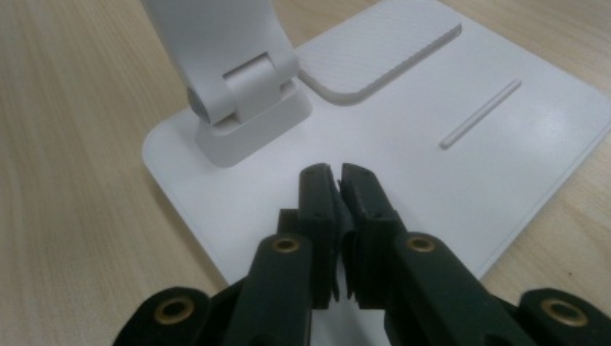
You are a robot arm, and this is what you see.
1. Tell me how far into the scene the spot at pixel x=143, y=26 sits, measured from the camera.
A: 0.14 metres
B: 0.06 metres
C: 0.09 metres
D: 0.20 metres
D
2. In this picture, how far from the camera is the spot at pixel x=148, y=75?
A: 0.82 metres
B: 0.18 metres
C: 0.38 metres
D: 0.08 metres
B
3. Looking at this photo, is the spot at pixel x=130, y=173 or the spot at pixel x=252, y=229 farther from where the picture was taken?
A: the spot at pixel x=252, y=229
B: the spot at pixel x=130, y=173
B
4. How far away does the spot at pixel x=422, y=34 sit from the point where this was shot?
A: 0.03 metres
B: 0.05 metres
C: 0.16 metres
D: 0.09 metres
C
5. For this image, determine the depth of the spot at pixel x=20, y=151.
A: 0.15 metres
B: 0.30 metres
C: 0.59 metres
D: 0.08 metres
A
